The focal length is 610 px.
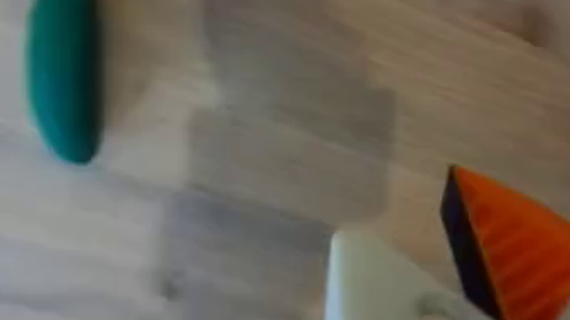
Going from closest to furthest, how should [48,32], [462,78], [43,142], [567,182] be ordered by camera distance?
[48,32] → [43,142] → [462,78] → [567,182]

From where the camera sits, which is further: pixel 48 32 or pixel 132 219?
pixel 132 219

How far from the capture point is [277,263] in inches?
14.03

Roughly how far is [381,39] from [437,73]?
0.127 feet

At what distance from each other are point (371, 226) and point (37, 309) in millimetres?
191

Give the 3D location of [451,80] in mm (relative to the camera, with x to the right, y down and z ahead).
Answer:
(94, -45, 346)

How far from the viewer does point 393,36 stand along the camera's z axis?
333 millimetres

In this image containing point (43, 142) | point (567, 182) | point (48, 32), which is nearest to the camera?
point (48, 32)

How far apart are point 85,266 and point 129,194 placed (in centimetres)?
4.7

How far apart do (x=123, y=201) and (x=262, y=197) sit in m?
0.074

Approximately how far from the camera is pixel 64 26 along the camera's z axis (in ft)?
0.886

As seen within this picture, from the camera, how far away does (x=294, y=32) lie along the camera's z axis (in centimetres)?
32.2

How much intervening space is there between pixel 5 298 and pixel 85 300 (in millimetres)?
40

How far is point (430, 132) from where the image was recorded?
1.157 feet

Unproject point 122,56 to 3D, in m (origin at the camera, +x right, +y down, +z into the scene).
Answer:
(-0.081, -0.052, 0.310)

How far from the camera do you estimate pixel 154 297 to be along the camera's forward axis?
34.7 centimetres

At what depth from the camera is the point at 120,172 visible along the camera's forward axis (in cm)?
32.5

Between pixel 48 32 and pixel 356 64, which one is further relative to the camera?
pixel 356 64

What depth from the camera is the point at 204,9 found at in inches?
12.23

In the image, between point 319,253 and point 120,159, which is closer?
point 120,159

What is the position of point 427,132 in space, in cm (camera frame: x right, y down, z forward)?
(8.2, -1.6, 35.2)

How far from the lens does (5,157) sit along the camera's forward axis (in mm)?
312

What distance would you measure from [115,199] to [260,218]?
79 mm
